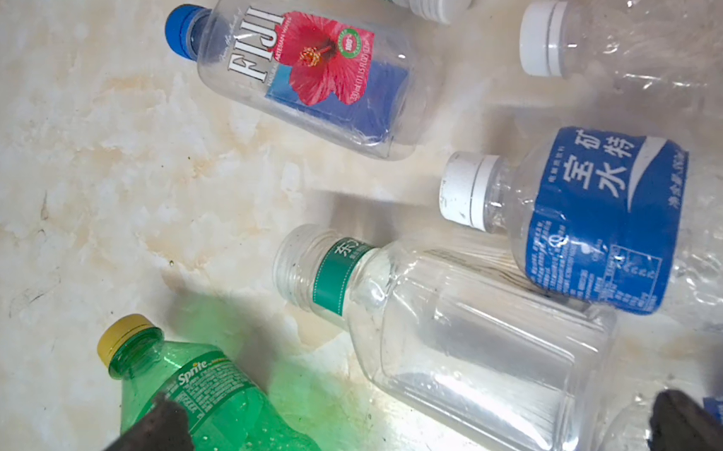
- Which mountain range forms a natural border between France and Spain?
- The Pyrenees form the natural border between France and Spain.
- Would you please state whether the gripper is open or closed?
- The gripper is open.
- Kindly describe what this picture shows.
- The picture shows several plastic drink bottles, most of them clear and one of them green, lying on a pale, marbled surface, with dark, blurred gripper tips at the lower edge.
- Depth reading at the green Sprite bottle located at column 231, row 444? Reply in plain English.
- The distance from the camera to the green Sprite bottle located at column 231, row 444 comes out to 26.2 centimetres.
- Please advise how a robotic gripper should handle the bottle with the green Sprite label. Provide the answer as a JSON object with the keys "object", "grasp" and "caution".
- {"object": "Sprite bottle", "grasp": "Close the jaws across the body of the bottle, perpendicular to its long axis.", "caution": "Apply moderate force, as thin plastic may deform and the bottle may roll."}
